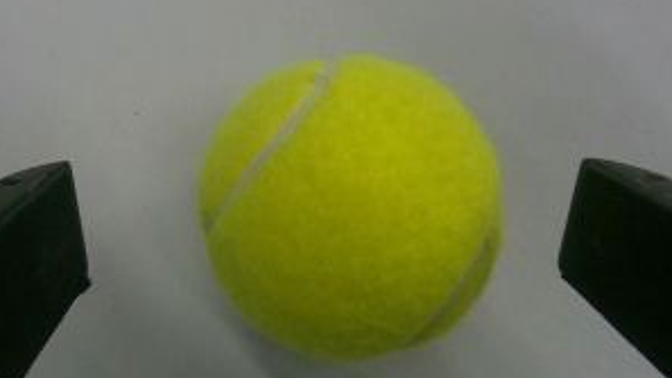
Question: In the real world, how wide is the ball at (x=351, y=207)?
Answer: 5.9 centimeters

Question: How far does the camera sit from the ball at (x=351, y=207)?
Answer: 8.2 centimeters

